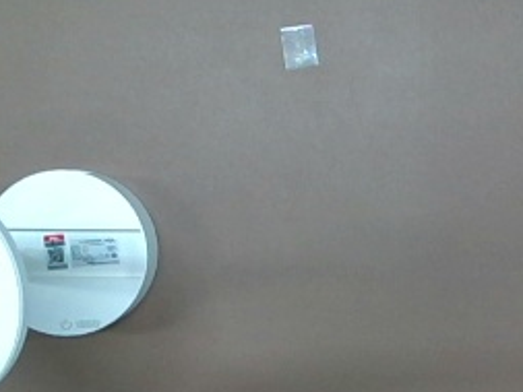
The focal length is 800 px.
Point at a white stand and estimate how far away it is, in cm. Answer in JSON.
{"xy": [87, 244], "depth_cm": 56.6}
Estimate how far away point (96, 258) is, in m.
0.568
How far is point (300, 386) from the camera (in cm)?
60.8
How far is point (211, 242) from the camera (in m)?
0.594
